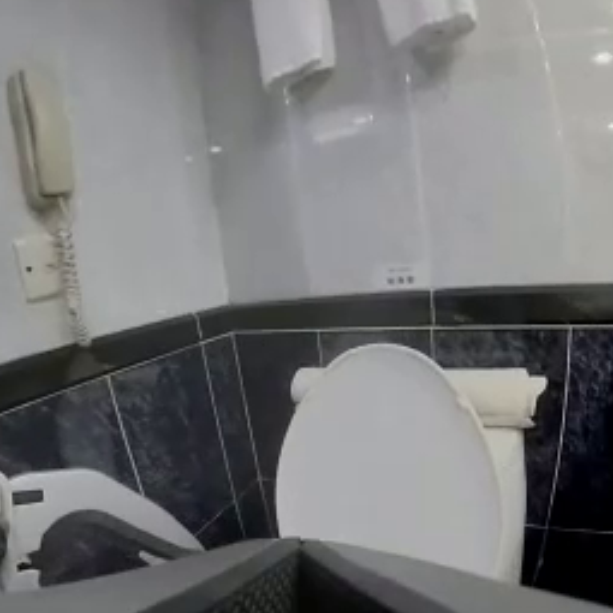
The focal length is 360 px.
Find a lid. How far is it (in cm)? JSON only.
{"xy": [383, 460], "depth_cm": 49.7}
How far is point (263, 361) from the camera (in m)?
0.83
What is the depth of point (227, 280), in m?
0.81
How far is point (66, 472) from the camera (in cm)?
16.1
